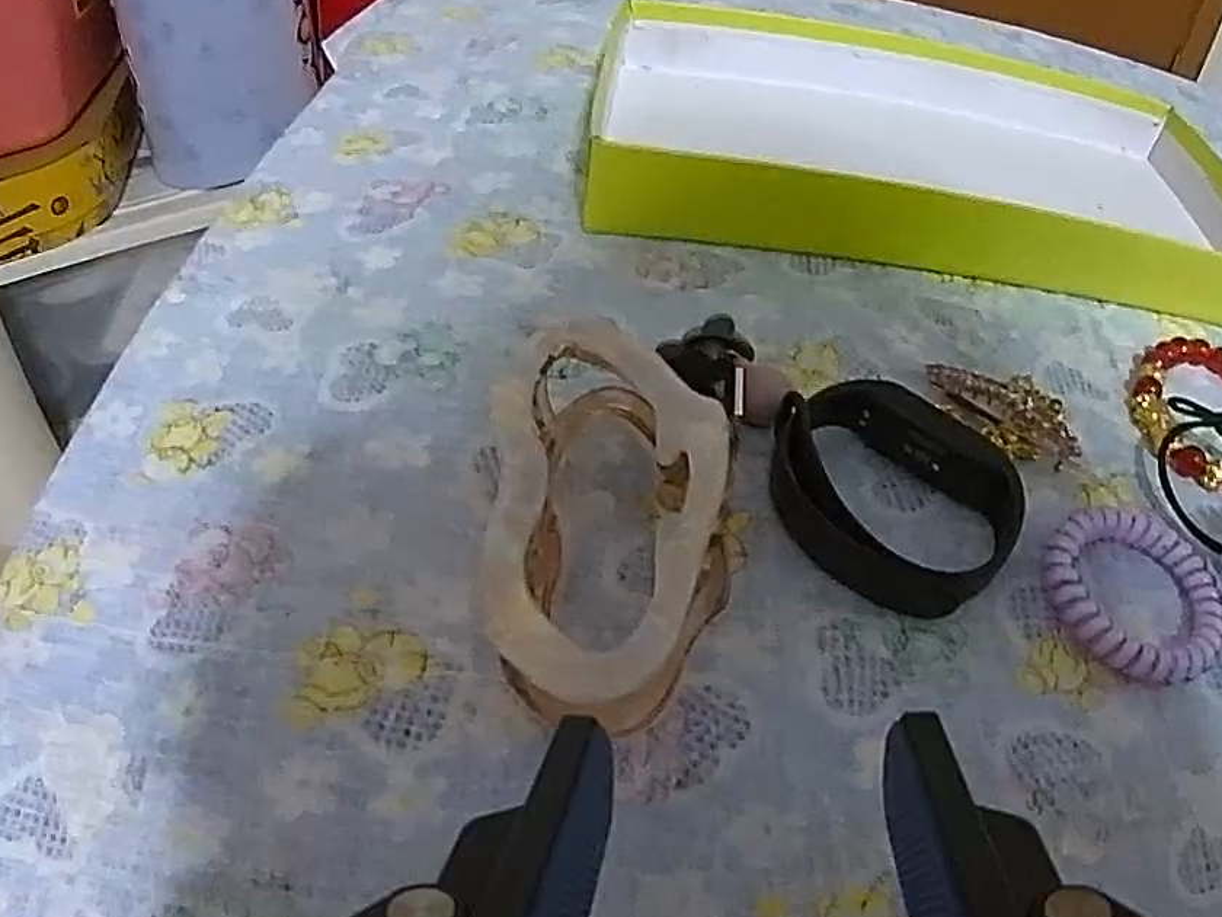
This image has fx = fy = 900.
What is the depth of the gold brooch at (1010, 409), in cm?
26.2
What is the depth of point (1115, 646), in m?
0.197
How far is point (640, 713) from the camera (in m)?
0.160
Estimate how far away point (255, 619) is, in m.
0.172
